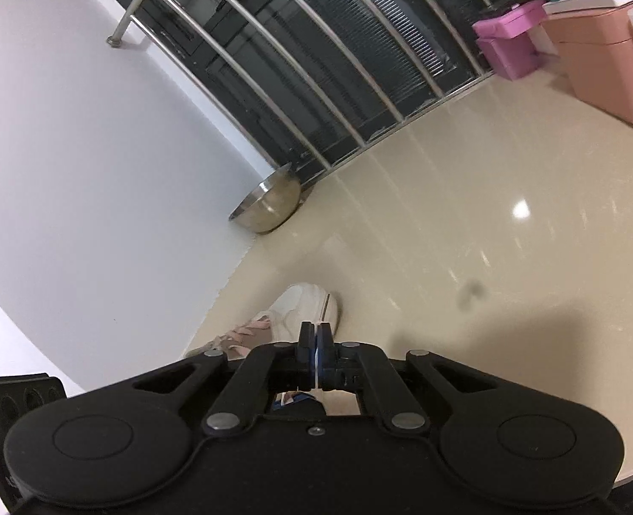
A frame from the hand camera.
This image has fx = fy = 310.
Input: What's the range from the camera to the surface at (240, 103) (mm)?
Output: 896 mm
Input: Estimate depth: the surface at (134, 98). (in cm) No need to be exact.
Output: 75 cm
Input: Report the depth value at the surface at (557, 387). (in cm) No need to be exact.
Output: 13 cm
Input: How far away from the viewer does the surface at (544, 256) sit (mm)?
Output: 206 mm
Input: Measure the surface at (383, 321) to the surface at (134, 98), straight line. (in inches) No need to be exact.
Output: 37 in
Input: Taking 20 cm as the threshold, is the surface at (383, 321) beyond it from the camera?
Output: Yes
